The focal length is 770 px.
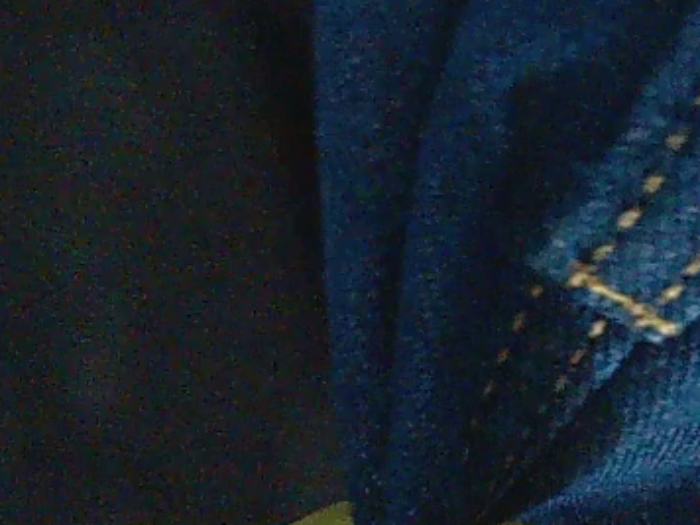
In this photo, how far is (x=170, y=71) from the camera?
0.199 m

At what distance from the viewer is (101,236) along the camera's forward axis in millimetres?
204

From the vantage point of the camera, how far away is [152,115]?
19.9cm

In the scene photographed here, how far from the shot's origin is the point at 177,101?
0.197 m
